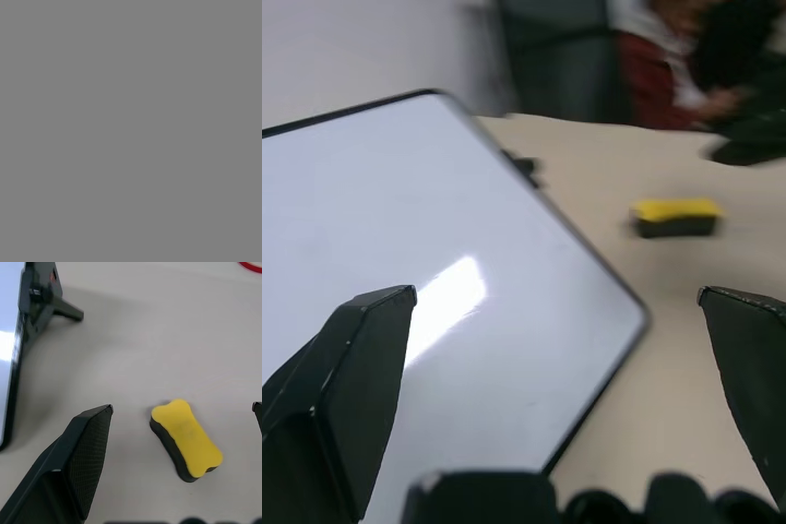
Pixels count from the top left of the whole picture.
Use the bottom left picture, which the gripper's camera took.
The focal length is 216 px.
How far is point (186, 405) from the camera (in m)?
0.205
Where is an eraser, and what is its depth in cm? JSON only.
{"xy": [187, 440], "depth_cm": 18.3}
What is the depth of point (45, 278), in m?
0.172
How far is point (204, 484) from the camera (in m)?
0.177
